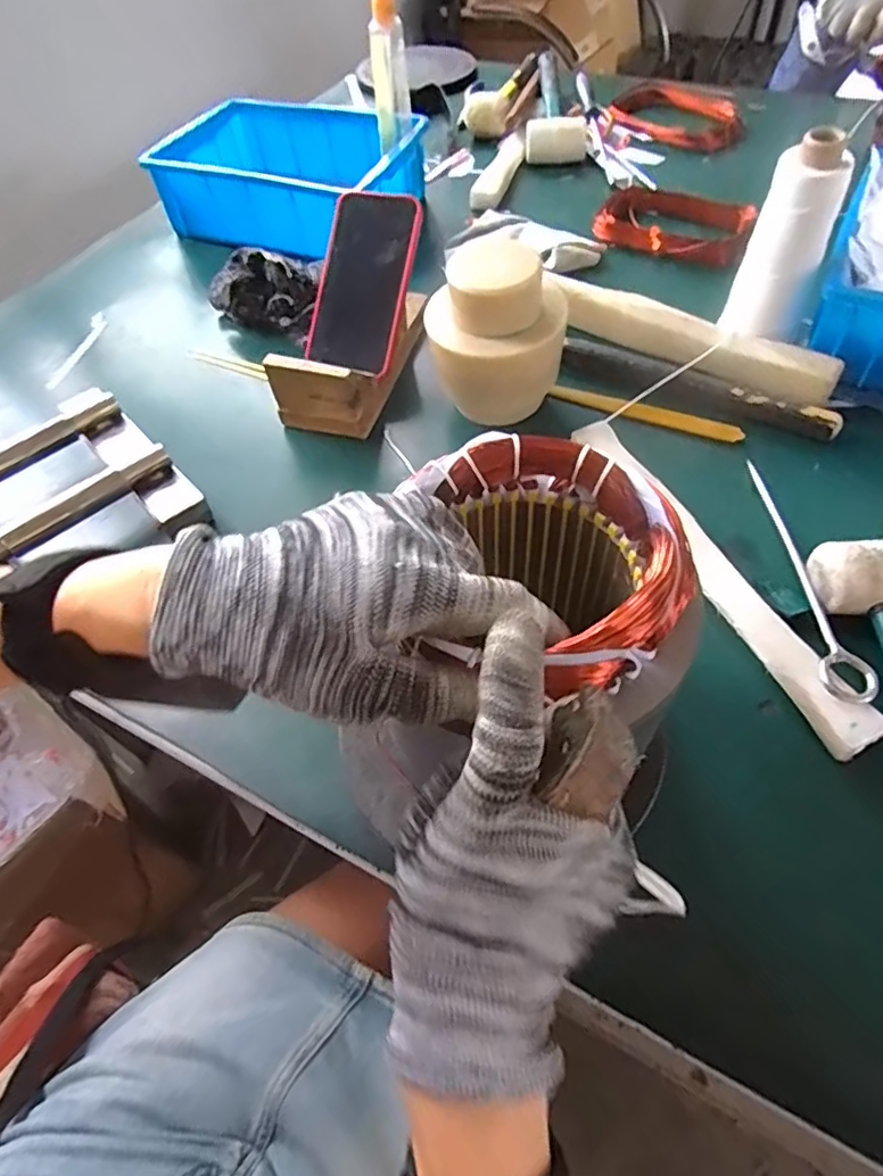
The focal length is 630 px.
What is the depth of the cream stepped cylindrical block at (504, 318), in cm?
51.1
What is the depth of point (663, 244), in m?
0.70
